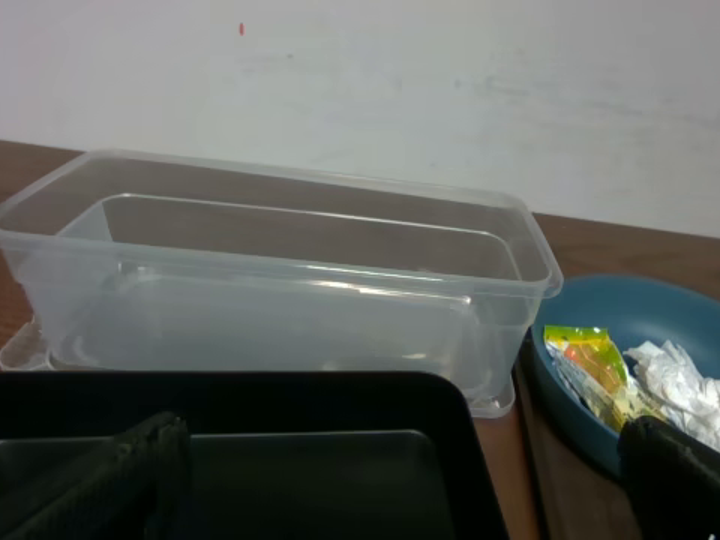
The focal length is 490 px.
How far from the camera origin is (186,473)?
95 millimetres

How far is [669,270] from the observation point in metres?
0.49

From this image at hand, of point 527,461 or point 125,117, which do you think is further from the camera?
point 125,117

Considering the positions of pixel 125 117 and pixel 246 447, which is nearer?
pixel 246 447

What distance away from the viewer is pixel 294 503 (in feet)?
0.84

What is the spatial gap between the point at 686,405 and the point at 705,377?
0.192 feet

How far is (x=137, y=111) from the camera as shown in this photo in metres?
0.59

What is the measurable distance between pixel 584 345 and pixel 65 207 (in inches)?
14.70

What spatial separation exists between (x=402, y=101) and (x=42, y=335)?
403 mm

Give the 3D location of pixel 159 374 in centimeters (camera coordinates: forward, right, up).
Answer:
(27.0, -10.6, -5.6)

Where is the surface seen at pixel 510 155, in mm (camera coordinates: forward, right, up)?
(560, 178, 135)

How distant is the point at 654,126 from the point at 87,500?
2.024ft

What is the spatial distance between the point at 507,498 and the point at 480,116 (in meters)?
0.41

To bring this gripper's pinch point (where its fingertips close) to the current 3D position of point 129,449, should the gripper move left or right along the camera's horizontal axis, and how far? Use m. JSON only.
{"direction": "left", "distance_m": 0.044}

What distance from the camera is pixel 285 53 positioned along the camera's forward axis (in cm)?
53.4

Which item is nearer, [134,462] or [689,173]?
[134,462]

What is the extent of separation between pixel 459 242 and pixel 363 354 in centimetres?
12.9

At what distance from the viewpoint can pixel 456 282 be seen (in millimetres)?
265

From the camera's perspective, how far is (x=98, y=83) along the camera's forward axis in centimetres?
58.0

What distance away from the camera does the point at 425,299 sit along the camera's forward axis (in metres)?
0.28

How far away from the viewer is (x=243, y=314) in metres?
0.29

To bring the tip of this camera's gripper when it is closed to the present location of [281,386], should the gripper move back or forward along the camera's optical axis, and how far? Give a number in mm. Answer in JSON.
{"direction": "forward", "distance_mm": 185}

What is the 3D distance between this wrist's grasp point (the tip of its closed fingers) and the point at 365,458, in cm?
20.1

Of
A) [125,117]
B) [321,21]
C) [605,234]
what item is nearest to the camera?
[321,21]

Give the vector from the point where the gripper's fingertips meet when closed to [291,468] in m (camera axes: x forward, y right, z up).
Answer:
(0.178, -0.045, -0.076)

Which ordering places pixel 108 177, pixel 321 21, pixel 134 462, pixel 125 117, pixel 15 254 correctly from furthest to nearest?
pixel 125 117, pixel 321 21, pixel 108 177, pixel 15 254, pixel 134 462

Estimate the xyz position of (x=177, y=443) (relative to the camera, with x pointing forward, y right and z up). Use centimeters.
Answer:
(9.1, -3.3, -3.1)
